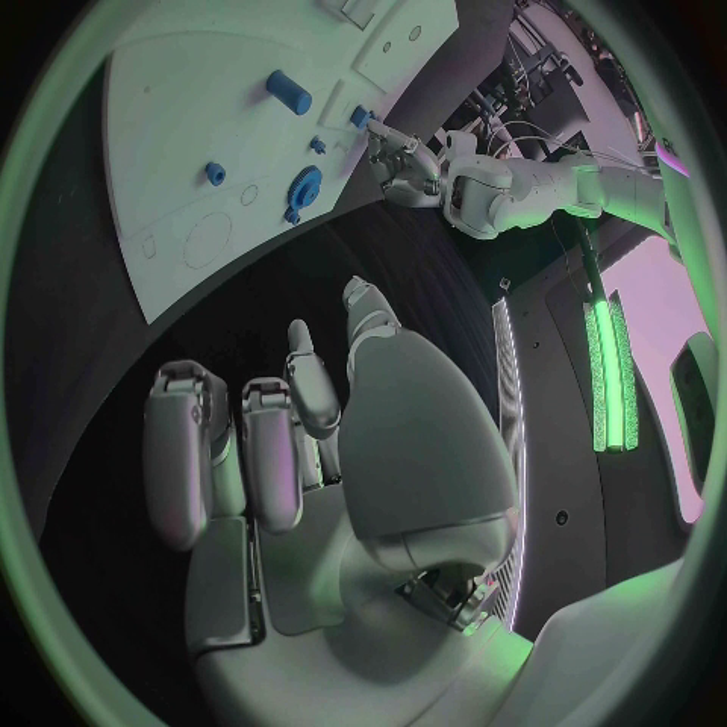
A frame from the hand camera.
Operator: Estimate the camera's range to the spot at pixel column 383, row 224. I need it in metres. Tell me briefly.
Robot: 1.24 metres.
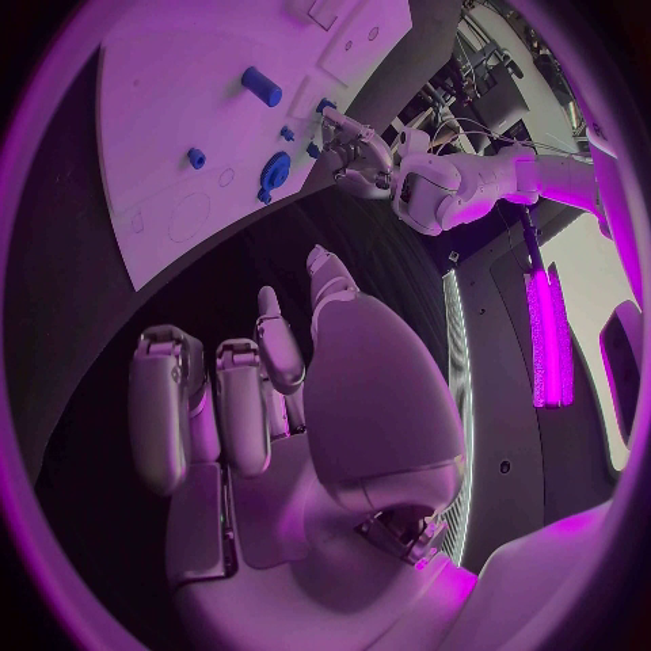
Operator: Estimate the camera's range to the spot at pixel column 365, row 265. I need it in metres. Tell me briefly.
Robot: 1.10 metres.
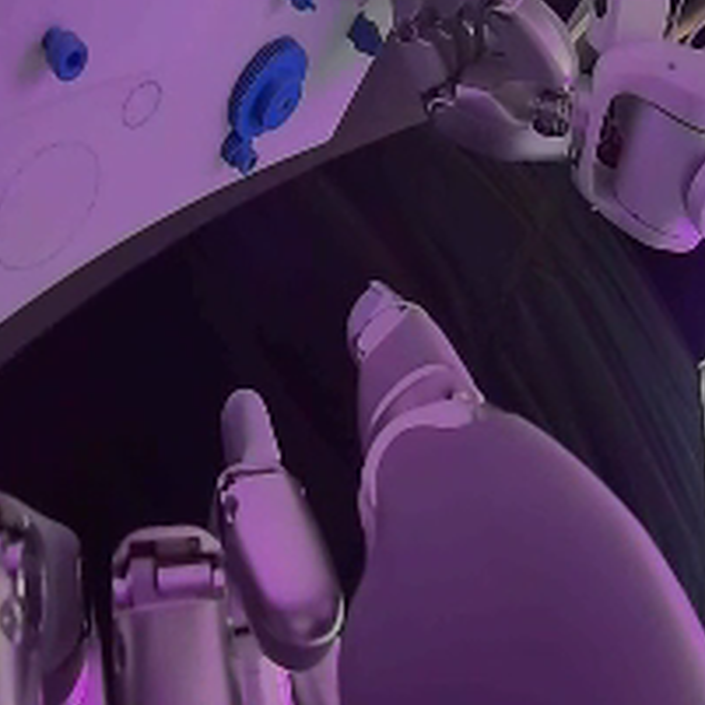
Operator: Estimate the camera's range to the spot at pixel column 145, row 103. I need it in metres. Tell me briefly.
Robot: 0.23 metres.
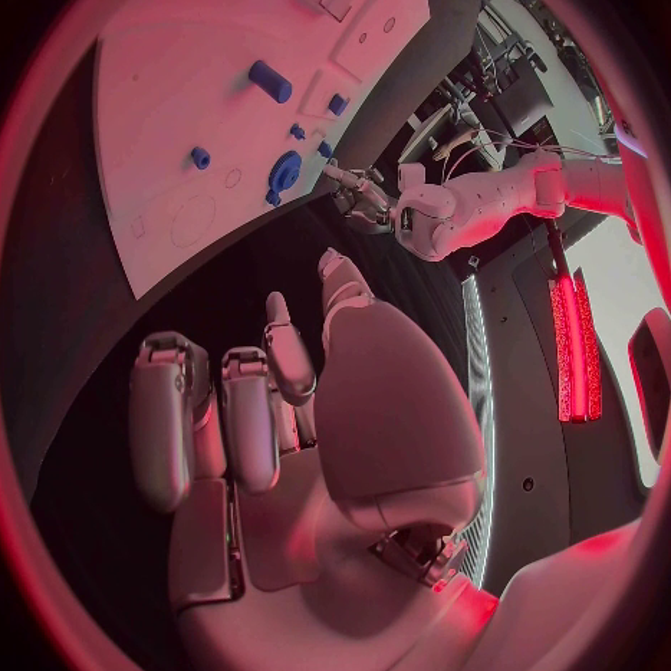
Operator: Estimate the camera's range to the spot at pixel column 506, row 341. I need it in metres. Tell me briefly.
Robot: 1.39 metres.
